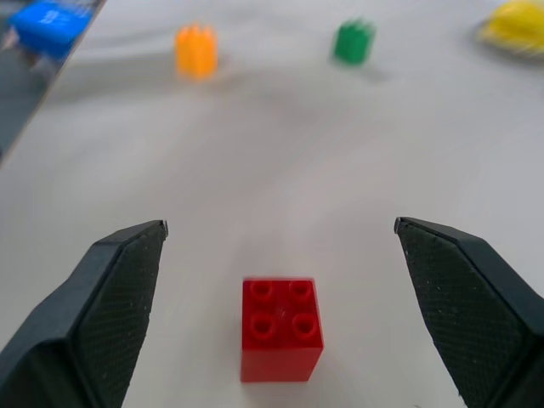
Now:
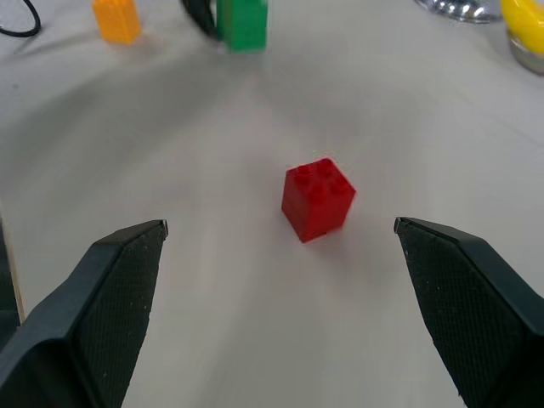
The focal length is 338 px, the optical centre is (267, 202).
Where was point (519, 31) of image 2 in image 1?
out of view
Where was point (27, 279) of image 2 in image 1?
out of view
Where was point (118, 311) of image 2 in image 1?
on the gripper
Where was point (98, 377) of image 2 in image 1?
on the gripper
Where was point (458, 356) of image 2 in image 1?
on the gripper
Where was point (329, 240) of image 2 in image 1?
[295, 384]
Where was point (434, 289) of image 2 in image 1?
on the gripper
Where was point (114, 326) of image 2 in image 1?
on the gripper
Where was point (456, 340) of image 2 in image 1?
on the gripper
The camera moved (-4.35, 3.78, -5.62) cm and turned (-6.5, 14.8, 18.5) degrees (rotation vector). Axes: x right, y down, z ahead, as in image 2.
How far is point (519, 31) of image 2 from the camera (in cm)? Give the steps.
In image 1: out of view, so can't triangulate
Depth ≈ 37.7 cm
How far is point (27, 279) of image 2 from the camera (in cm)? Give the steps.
In image 1: out of view, so can't triangulate
Depth ≈ 19.3 cm
